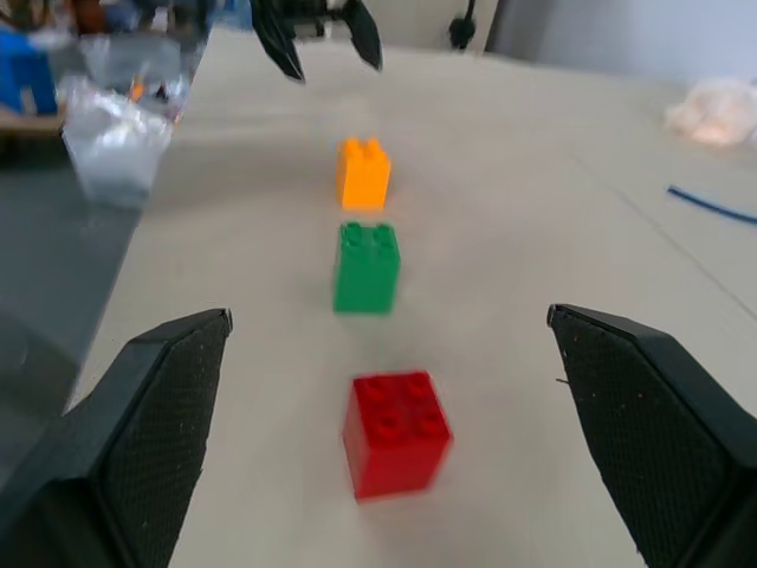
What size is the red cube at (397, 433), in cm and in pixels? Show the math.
True size ≈ 4.6 cm
Opposite edges: (387, 374), (407, 492)
Size in the image = sqrt((407 - 387)^2 + (492 - 374)^2) = 120 px
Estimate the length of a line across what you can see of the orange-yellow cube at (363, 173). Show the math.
True size ≈ 5.0 cm
Opposite edges: (363, 140), (363, 211)
Size in the image = 211 - 140 = 71 px
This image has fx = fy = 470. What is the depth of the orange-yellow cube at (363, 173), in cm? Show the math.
Distance from the camera = focal length * true size / size in the image = 470 * 5.0 / 71 = 33.1 cm
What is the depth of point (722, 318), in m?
0.29
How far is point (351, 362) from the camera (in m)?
0.23
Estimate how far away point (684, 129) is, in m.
0.59
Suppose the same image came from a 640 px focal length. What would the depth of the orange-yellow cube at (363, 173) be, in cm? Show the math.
Distance from the camera = focal length * true size / size in the image = 640 * 5.0 / 71 = 45.1 cm
